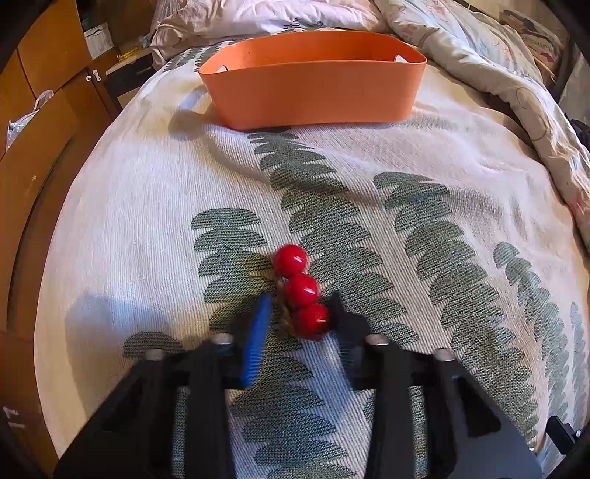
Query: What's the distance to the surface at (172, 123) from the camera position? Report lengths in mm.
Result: 191 millimeters.
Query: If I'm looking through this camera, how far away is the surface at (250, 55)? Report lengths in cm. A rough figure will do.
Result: 21 centimeters.
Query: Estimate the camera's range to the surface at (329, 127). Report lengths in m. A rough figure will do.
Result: 0.18 meters.
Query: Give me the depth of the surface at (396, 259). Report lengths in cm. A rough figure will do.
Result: 13 centimeters.
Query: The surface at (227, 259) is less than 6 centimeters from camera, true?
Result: No.
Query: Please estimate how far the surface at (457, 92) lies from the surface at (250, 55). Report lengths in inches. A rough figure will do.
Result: 13 inches.
